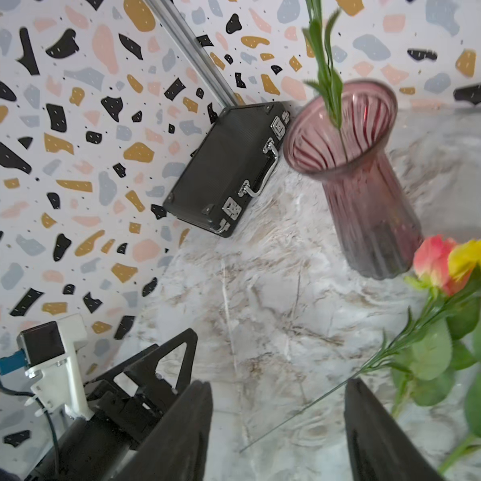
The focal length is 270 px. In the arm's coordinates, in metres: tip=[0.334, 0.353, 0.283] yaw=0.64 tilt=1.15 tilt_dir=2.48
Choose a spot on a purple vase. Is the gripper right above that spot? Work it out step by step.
Purple vase: at (372, 214)
Spot straight below the gripper: (407, 428)
Error right in the picture ≈ 0.029 m (as if seen from straight overhead; perspective puts the point's pixel left of the landing spot)
Error up in the picture ≈ 0.162 m
Picture right, in the arm's axes = (cos(yaw), sin(yaw)) = (cos(0.64), sin(0.64)) = (0.802, 0.597)
Picture up, in the arm's axes = (-sin(yaw), cos(yaw)) = (-0.597, 0.802)
Move = error right × picture right + error up × picture up = 0.029 × (0.802, 0.597) + 0.162 × (-0.597, 0.802) = (-0.073, 0.147) m
New position = tip + move = (0.334, 0.353) + (-0.073, 0.147) = (0.261, 0.500) m
Distance to move = √((-0.073)² + 0.147²) = 0.164 m
Lined up (within 0.02 m)? 0.164 ≥ 0.02, so no
